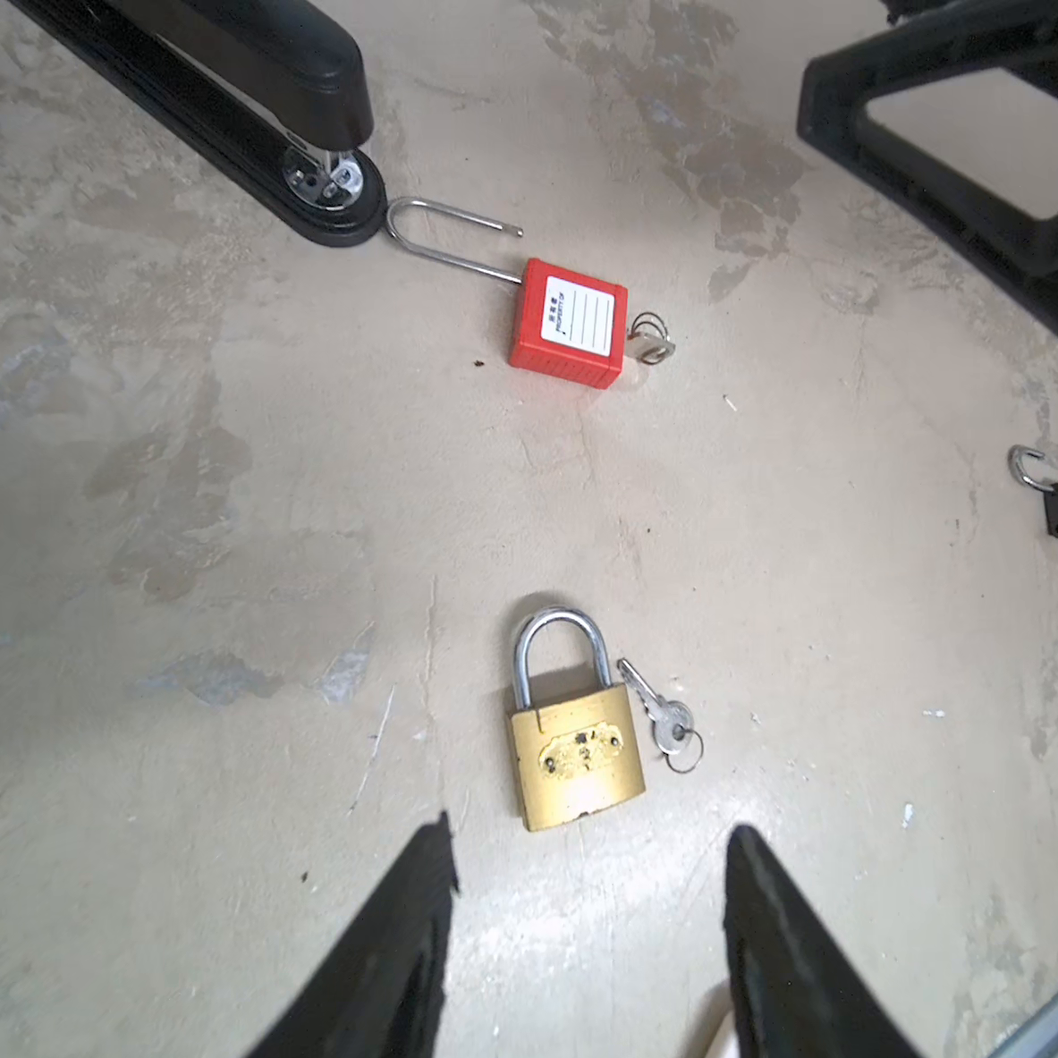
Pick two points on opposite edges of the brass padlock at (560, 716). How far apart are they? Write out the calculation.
Real span ≈ 4.6 cm
Opposite edges: (511, 725), (629, 704)
Apparent span = sqrt((629 - 511)^2 + (725 - 704)^2) = 120 px
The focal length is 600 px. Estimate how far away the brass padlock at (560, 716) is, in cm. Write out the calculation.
Distance = focal length * real span / apparent span = 600 * 4.6 / 120 = 23.0 cm
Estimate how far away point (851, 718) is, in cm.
28.9
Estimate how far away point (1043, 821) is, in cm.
32.3
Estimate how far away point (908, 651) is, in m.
0.310
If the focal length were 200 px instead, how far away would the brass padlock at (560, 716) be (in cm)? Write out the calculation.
Distance = focal length * real span / apparent span = 200 * 4.6 / 120 = 7.7 cm
